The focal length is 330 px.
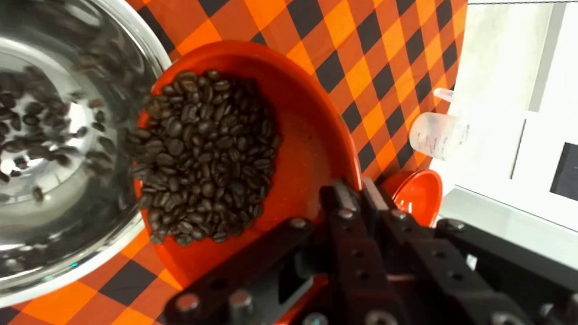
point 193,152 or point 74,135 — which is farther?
point 74,135

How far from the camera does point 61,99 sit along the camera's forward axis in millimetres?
246

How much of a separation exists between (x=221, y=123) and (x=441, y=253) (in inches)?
5.38

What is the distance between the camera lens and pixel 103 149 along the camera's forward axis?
0.872 ft

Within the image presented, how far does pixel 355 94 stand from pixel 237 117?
0.296 metres

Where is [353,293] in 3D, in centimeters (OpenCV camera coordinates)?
(1.6, 3.2, 8.1)

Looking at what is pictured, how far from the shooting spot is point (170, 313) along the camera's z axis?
0.079m

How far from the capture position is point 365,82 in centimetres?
46.1

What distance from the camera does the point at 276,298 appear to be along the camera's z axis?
0.105 m

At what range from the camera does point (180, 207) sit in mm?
197

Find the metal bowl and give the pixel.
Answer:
(76, 211)

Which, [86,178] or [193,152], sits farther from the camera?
[86,178]

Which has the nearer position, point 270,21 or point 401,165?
point 270,21

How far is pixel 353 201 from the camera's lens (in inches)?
5.70

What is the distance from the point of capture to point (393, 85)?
50.2 cm

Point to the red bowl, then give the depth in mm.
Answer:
(307, 149), 196 mm

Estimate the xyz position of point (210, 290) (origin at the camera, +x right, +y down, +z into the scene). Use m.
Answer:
(-0.021, 0.034, 0.088)

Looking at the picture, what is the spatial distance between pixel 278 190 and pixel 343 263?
12.0 centimetres

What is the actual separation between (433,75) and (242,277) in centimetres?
56.4
